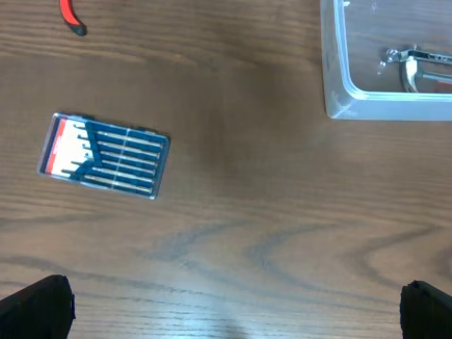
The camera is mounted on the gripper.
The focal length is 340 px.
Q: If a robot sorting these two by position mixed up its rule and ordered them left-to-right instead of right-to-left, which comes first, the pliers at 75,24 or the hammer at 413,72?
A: the pliers
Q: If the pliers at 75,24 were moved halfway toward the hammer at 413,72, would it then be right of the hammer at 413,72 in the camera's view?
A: no
